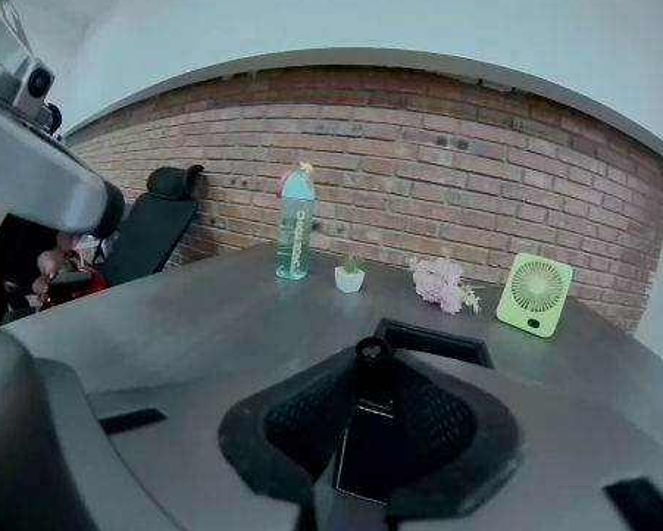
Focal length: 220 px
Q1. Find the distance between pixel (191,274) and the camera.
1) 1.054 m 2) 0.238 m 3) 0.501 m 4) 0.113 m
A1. 3

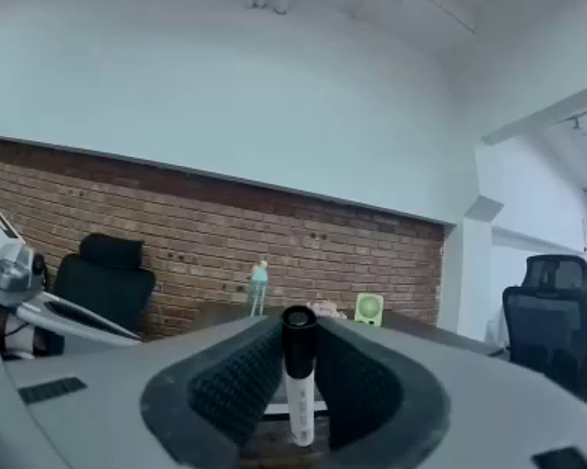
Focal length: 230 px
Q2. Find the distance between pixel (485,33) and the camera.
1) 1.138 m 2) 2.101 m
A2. 1

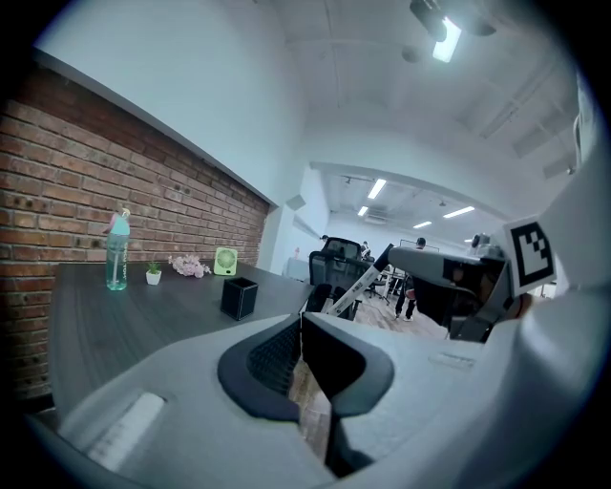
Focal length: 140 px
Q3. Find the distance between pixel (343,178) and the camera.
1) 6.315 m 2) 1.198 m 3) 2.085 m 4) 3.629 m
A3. 4

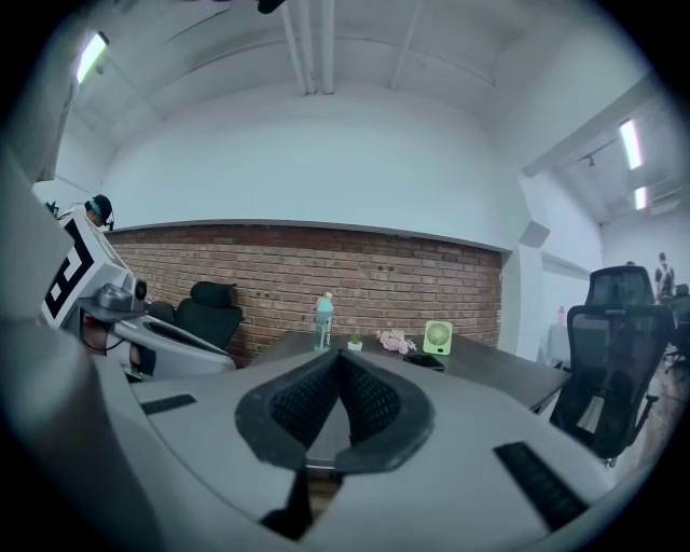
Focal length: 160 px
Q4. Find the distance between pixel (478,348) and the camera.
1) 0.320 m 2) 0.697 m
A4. 2

